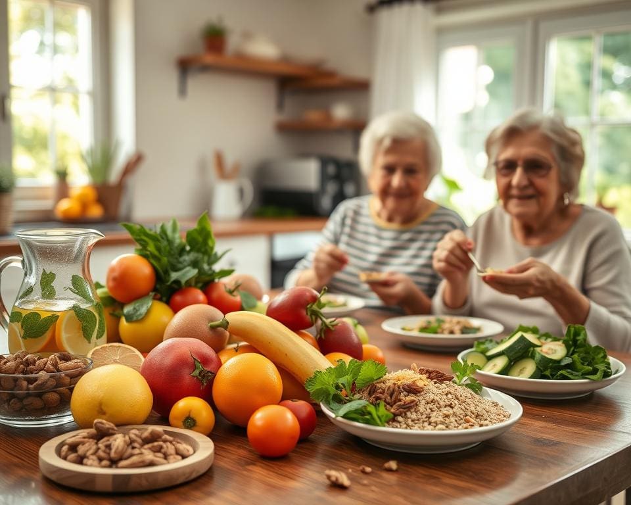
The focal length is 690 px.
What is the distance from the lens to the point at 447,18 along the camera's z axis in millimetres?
3920

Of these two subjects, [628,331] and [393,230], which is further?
[393,230]

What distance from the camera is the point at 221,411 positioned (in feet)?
3.23

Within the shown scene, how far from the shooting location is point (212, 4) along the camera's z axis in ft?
12.9

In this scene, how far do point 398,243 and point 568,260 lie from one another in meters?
0.66

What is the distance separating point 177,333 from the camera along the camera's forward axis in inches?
42.7

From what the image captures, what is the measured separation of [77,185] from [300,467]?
125 inches

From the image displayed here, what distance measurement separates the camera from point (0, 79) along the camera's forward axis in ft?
10.9

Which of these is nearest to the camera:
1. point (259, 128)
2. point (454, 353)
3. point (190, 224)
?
point (454, 353)

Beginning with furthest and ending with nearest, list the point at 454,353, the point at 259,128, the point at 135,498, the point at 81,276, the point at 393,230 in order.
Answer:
the point at 259,128 > the point at 393,230 > the point at 454,353 > the point at 81,276 > the point at 135,498

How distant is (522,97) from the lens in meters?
3.71

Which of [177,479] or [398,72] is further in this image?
[398,72]

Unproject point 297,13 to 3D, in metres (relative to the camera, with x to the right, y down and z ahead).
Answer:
(-0.11, -1.51, 4.38)

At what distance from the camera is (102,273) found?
2.93 metres

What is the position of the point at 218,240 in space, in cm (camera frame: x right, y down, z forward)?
(-46, -5, 329)

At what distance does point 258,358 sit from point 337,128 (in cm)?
356

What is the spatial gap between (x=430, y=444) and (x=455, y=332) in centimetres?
70

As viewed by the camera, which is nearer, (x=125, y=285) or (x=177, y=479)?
(x=177, y=479)

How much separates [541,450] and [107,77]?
3.39 m

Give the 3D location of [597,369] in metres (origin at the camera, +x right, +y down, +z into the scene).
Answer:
(0.48, 0.20, 1.18)

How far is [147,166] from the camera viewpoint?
3760mm

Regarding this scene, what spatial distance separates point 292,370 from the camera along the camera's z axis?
1.03 metres

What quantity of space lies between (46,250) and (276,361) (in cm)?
40
